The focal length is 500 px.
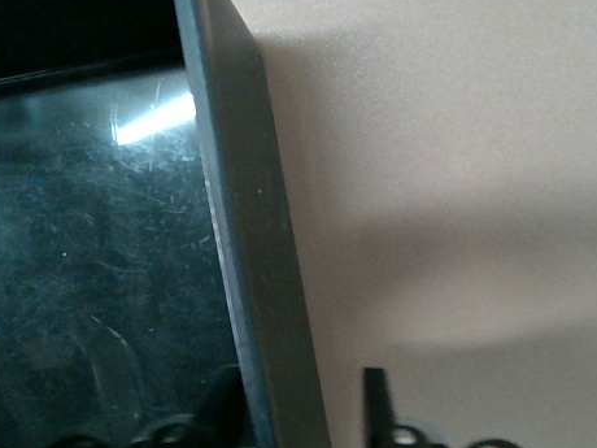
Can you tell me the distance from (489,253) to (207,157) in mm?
123

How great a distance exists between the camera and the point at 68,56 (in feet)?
0.653

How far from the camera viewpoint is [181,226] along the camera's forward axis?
0.212m

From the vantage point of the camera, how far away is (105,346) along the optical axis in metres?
0.223

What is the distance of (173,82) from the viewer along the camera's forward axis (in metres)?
0.205

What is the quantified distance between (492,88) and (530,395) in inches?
4.60

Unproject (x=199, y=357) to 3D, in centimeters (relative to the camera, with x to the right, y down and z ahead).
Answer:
(-4.1, 5.6, 21.6)

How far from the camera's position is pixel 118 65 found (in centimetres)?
20.7

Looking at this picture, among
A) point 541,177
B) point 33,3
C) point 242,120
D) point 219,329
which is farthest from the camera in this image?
point 219,329

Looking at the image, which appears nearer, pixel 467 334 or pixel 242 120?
pixel 242 120

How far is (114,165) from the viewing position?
213 mm

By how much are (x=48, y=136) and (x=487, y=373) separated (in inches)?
7.95

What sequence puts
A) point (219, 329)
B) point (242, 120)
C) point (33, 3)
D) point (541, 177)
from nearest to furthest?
1. point (242, 120)
2. point (33, 3)
3. point (541, 177)
4. point (219, 329)

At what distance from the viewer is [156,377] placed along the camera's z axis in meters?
0.220

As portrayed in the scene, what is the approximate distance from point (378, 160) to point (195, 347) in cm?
10.9

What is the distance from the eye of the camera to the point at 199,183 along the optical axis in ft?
0.683

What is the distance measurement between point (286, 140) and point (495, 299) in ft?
0.327

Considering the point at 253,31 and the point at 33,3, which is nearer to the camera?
the point at 33,3

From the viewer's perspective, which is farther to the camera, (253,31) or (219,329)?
(219,329)

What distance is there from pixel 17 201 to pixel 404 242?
0.164 meters

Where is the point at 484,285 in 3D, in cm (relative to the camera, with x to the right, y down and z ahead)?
(7.0, 2.3, 18.5)

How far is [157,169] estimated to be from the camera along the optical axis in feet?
0.690

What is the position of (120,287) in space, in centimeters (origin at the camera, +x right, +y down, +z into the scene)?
(-7.5, 2.7, 21.9)
